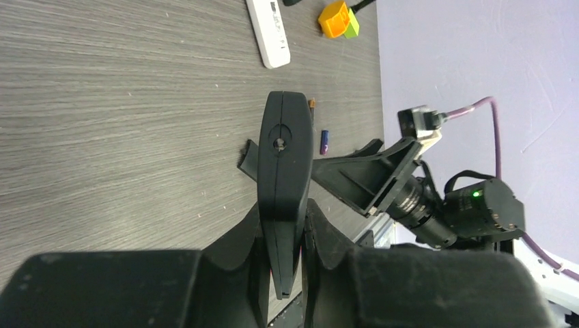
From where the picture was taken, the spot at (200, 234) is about 29.6 cm away.
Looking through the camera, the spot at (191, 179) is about 28.7 cm away.
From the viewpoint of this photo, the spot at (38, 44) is 18.9 cm away.
